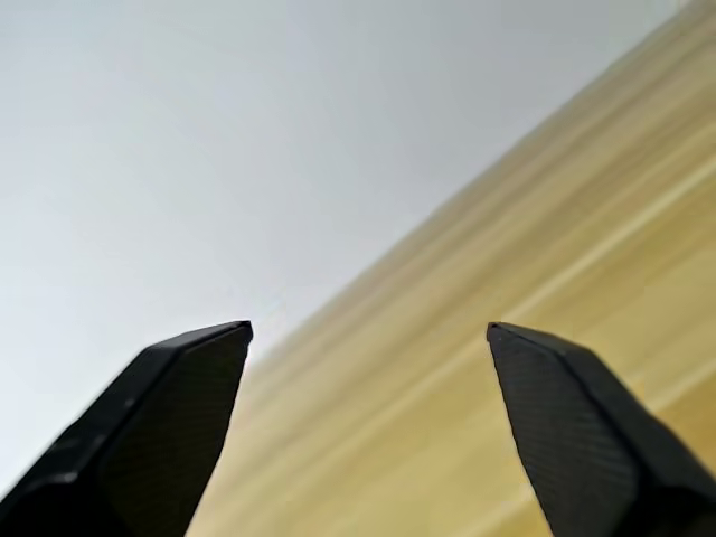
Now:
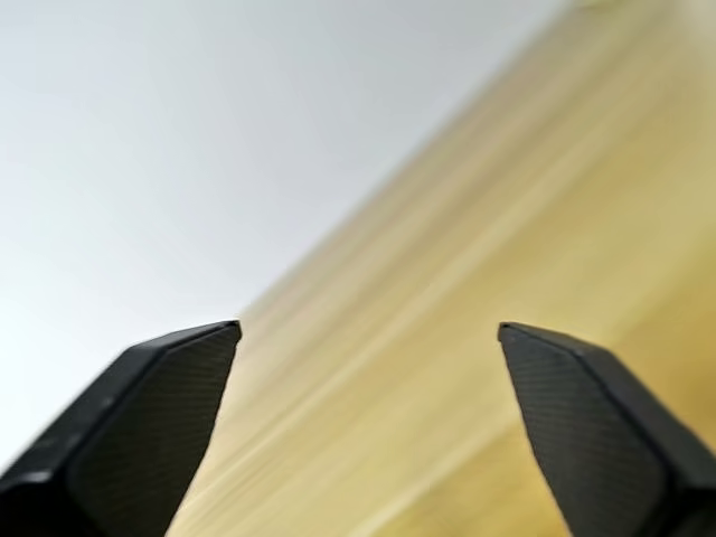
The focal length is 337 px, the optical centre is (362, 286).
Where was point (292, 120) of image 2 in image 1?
[398, 99]
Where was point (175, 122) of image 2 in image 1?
[292, 100]
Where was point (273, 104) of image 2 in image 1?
[382, 84]
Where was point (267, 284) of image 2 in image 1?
[355, 260]
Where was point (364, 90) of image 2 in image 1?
[472, 70]
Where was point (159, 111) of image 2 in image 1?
[279, 89]
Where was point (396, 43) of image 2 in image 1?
[511, 22]
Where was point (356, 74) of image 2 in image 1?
[466, 54]
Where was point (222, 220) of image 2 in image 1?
[321, 195]
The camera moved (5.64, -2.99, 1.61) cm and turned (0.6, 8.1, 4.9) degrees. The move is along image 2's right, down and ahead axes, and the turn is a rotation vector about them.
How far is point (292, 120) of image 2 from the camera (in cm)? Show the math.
In image 1: (398, 99)
Lens distortion: small
Without the rotation = (398, 99) rotated by (-0.6, -8.1, -4.9) degrees = (334, 104)
Shift in x = 334 - 292 = 42 px
Pixels from centre = 334 - 362 = -28 px
Depth = (focal length * move right - pixels from centre * move ahead) / shift = (337 * 5.64 - (-28) * 1.61) / 42 = (1900.68 - (-45.08)) / 42 = 1945.76 / 42 = 46.3 cm
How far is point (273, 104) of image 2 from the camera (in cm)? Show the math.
In image 1: (382, 84)
Lens distortion: small
Without the rotation = (382, 84) rotated by (-0.6, -8.1, -4.9) degrees = (317, 89)
Shift in x = 317 - 273 = 44 px
Pixels from centre = 317 - 362 = -45 px
Depth = (focal length * move right - pixels from centre * move ahead) / shift = (337 * 5.64 - (-45) * 1.61) / 44 = (1900.68 - (-72.45)) / 44 = 1973.13 / 44 = 44.8 cm
